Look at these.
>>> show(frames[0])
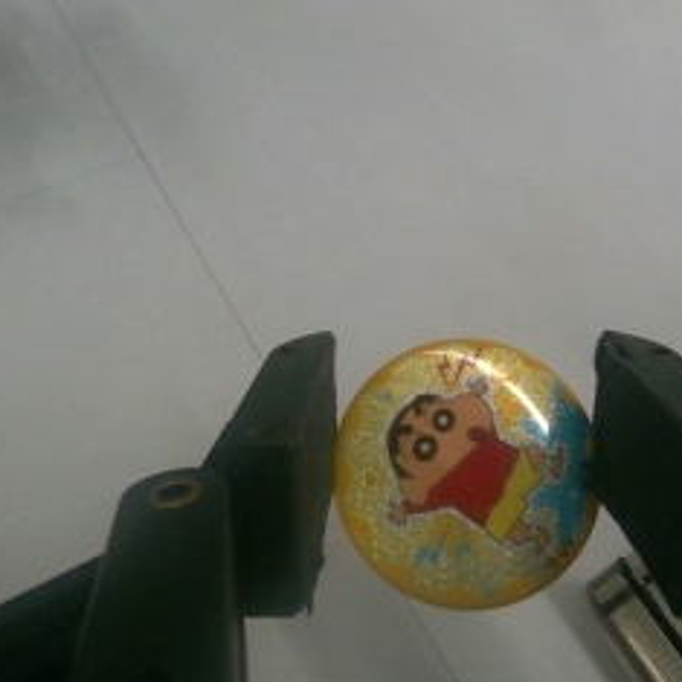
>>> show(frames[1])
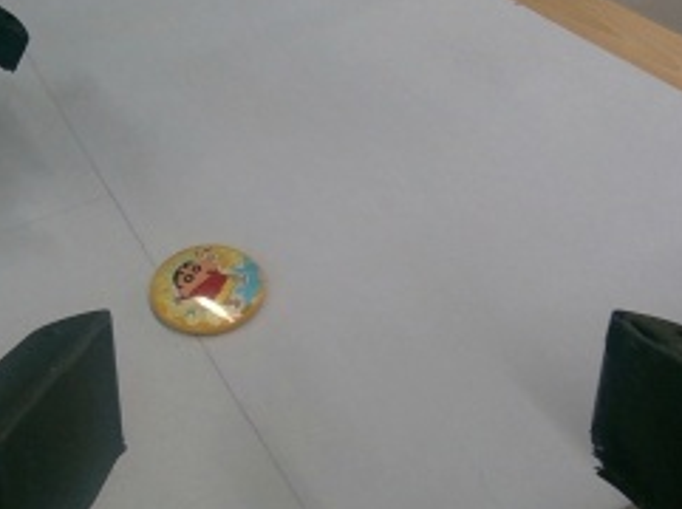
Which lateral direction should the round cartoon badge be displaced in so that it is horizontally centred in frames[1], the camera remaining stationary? right
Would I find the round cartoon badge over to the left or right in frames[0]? right
